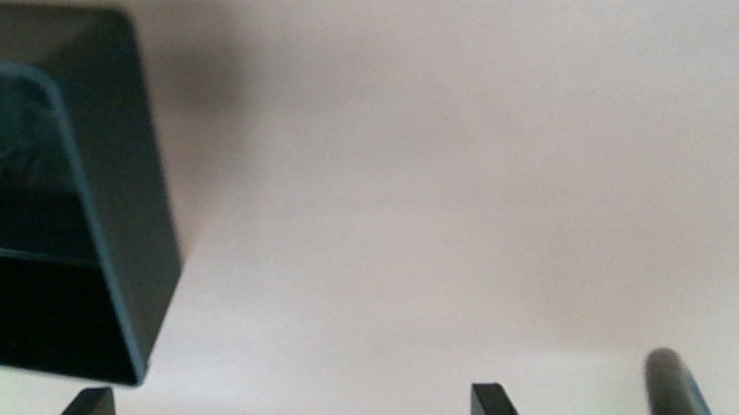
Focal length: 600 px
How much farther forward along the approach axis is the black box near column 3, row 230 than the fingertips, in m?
0.324 meters
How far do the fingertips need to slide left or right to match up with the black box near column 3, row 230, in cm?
left by 25.4 centimeters
